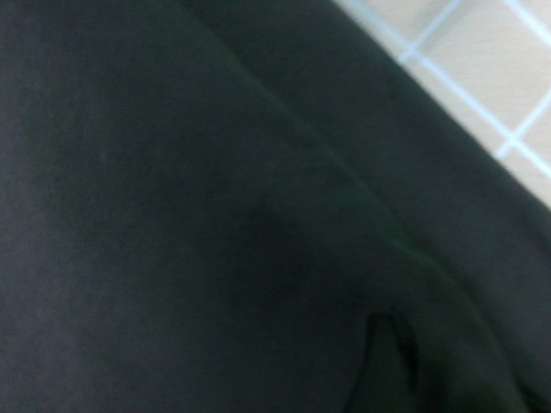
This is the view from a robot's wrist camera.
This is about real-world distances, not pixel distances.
Between point column 241, row 276 and point column 169, row 164, the distance is 0.044 meters.
Between point column 137, row 214 and point column 64, row 85, the distance is 0.049 meters.
Between point column 186, row 249 and point column 528, row 108, the distance is 0.127 meters.
The depth of point column 186, row 249 is 0.172 meters.
Point column 241, row 276 is at a depth of 0.169 meters.
Measured from the camera, point column 137, row 214 is 0.176 meters away.
